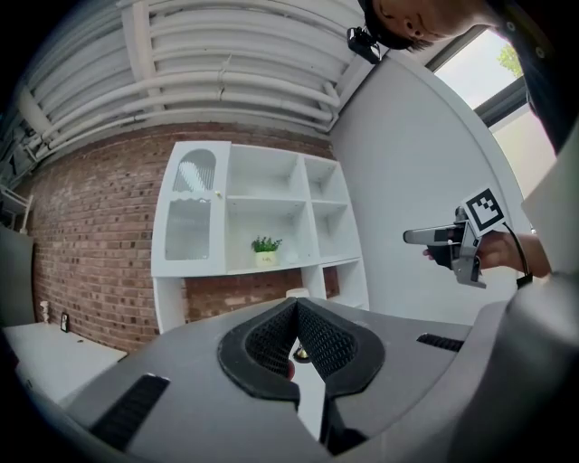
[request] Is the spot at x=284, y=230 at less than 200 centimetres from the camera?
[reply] yes
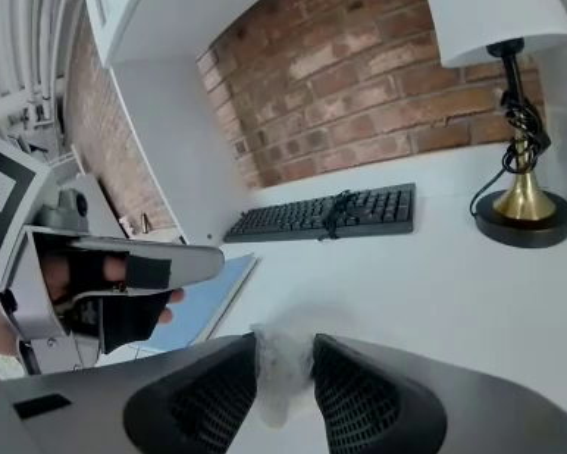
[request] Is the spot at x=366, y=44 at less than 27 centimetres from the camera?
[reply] no
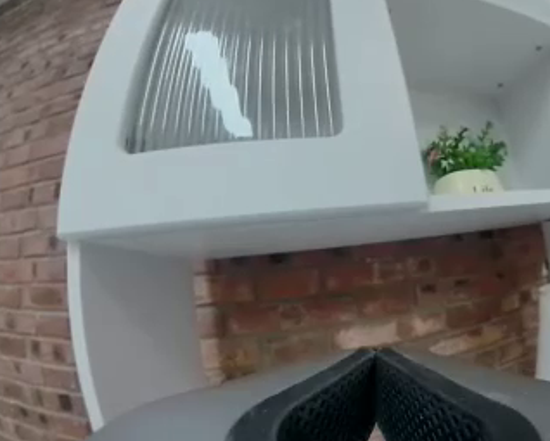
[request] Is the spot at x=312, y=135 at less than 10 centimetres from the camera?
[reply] no
